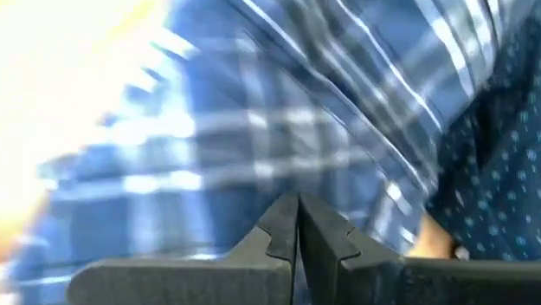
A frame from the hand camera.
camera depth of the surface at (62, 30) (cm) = 19.3
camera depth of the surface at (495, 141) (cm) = 21.8
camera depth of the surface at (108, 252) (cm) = 11.2
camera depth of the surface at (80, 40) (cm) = 19.4
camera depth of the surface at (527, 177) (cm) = 20.4
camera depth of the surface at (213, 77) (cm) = 11.7
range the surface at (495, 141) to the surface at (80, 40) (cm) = 31.8
